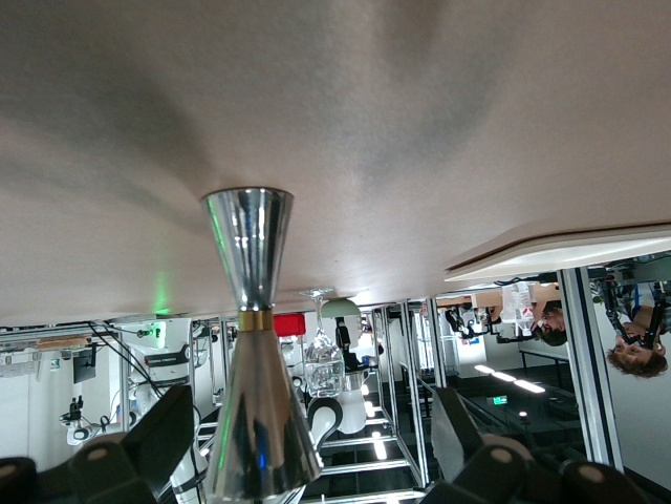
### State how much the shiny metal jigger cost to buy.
I can't tell its price from the photo.

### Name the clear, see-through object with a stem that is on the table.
A wine glass

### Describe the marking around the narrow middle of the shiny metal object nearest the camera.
It has a gold-coloured band around its narrow middle.

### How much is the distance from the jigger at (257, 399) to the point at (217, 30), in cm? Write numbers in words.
Twelve centimetres.

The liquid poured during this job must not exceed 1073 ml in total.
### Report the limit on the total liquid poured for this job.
1073 ml

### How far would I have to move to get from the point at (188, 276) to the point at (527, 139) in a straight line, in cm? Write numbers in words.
Thirty-five centimetres.

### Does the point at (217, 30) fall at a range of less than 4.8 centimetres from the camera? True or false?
False.

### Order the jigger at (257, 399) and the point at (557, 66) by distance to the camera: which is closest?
The point at (557, 66).

